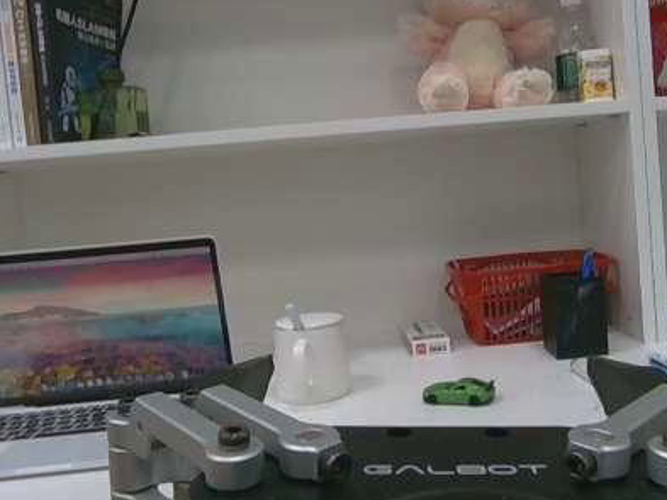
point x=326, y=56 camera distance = 112.8 cm
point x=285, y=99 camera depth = 113.8 cm
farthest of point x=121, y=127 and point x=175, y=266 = point x=121, y=127
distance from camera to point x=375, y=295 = 116.3 cm
